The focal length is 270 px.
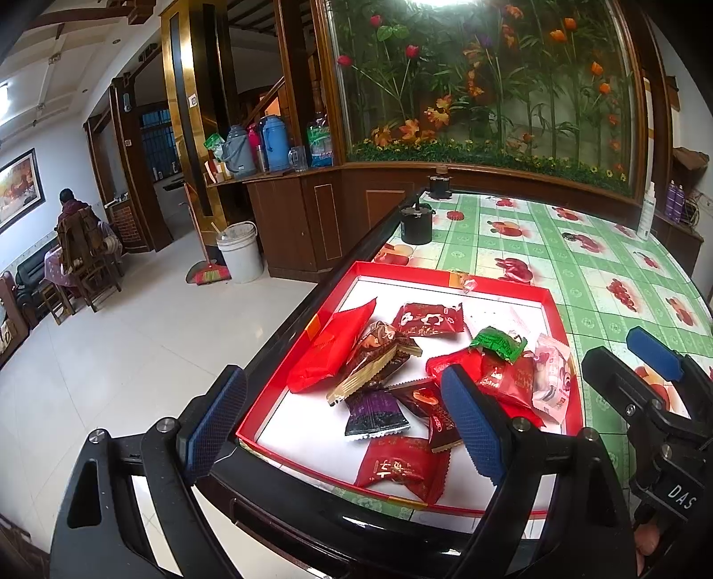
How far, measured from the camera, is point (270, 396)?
217 millimetres

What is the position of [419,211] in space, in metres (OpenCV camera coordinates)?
(0.132, -0.140, 0.449)

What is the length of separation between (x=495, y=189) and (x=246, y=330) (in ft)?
5.155

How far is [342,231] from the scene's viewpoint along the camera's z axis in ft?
5.583

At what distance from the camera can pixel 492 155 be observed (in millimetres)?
1153

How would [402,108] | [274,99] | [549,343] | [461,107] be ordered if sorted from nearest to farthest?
[549,343], [461,107], [402,108], [274,99]

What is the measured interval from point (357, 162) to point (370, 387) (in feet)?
4.846

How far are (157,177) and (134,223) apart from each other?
168.5cm

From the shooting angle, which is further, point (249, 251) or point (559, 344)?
point (249, 251)

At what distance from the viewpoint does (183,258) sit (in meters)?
2.636

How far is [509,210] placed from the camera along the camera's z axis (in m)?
0.585

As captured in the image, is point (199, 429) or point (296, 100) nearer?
point (199, 429)

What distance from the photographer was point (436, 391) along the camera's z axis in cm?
20.8

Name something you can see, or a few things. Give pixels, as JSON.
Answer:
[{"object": "table", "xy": [602, 267]}, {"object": "red tray", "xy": [563, 343]}]

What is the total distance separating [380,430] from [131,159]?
3907 mm

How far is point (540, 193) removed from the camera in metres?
1.055

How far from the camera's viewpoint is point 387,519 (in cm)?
13.4

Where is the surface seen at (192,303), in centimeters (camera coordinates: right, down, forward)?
(-113.2, 8.4, 185.2)
